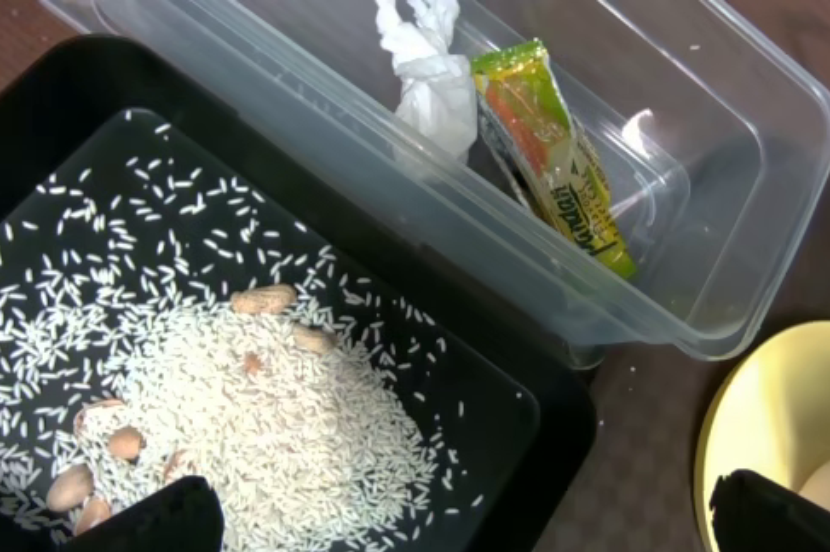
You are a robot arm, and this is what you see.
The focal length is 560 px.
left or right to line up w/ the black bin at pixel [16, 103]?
left
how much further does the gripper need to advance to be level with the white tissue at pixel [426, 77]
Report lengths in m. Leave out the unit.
0.203
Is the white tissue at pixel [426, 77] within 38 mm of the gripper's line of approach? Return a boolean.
false
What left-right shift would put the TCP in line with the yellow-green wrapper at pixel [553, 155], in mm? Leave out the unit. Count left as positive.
-46
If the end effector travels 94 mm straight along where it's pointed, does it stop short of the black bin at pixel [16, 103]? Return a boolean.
true
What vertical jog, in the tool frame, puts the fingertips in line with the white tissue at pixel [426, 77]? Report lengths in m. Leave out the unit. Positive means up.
0.056
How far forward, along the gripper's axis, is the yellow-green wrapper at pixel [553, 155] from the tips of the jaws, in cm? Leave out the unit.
21.3
